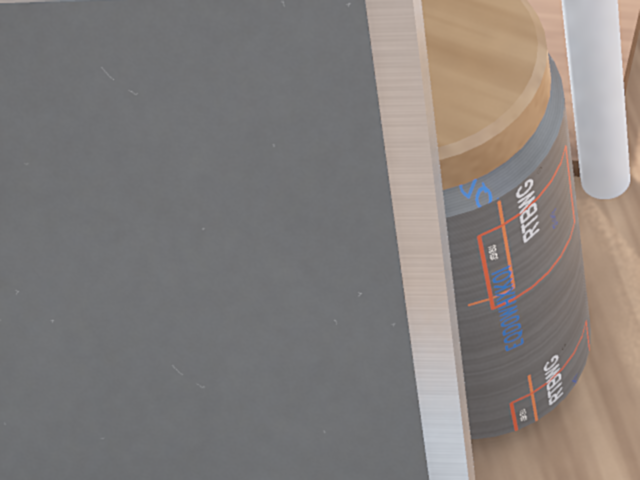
(1) If I'm looking through this camera, how far away is point (427,145)? (Unit: metres)
Solution: Point (427,145) sits about 0.345 m away.
(2) If I'm looking through this camera, how far away is point (309,426)? (Unit: metres)
Solution: Point (309,426) sits about 0.395 m away.
(3) If I'm looking through this camera, how far away is point (461,44)? (Unit: metres)
Solution: Point (461,44) sits about 0.410 m away.
(4) If I'm looking through this camera, how far away is point (258,175)? (Unit: metres)
Solution: Point (258,175) sits about 0.356 m away.
(5) If I'm looking through this camera, how far away is point (22,466)? (Unit: metres)
Solution: Point (22,466) sits about 0.420 m away.
(6) If I'm looking through this camera, how far away is point (435,166)? (Unit: metres)
Solution: Point (435,166) sits about 0.351 m away.
(7) What's the range from the camera to point (459,243)? (Unit: metres)
Solution: It's 0.416 m away.
(8) need distance point (427,145) to point (461,44)
(Unit: metres)
Solution: About 0.072 m apart.
